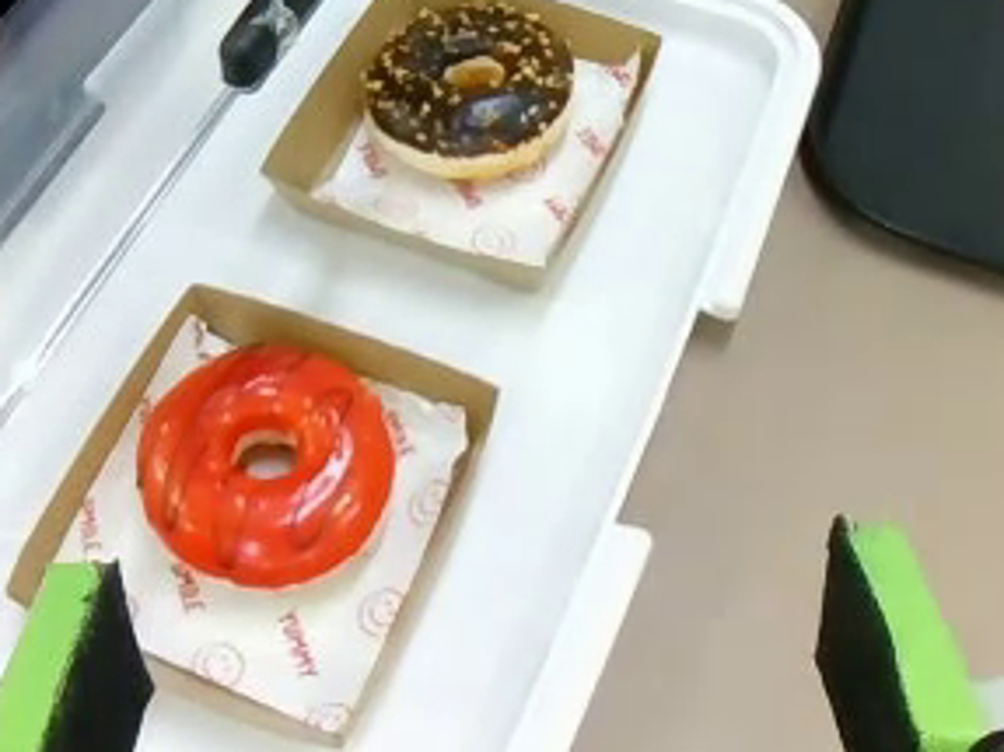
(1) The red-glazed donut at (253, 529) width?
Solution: 8.9 centimetres
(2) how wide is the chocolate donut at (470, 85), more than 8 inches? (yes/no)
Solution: No
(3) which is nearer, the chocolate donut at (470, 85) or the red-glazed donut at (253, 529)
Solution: The red-glazed donut
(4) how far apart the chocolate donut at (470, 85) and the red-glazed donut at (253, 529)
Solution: 22.5 centimetres
